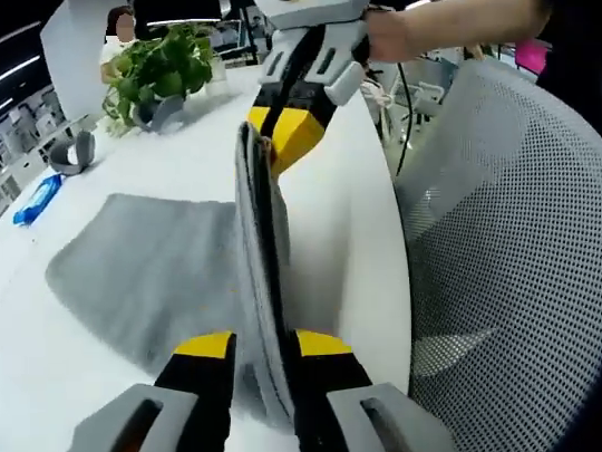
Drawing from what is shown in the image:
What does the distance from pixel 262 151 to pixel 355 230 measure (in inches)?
5.30

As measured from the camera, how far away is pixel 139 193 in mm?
293

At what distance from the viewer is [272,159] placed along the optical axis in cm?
14.1

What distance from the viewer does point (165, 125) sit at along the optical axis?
472 mm

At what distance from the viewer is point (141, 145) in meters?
0.441

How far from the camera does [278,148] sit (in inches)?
5.50

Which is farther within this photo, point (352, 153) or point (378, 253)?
point (352, 153)

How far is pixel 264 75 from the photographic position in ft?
0.509

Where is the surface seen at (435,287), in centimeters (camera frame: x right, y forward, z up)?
(11.3, 16.9, -5.0)

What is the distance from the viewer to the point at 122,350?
13.2cm

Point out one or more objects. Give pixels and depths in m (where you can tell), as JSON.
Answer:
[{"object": "white table", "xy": [25, 377]}, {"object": "blue packet", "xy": [35, 199]}, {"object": "potted plant", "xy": [156, 65], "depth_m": 0.417}, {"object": "grey towel", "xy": [141, 277], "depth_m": 0.188}]

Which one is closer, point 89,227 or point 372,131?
point 89,227

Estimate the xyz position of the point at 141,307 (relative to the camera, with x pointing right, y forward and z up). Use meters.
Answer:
(-0.139, 0.164, -0.073)

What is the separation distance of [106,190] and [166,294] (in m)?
0.294

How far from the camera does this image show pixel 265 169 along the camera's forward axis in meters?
0.127

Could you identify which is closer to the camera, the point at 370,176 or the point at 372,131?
the point at 370,176

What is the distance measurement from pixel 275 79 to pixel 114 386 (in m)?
0.272

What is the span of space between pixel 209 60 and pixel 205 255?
0.656 meters
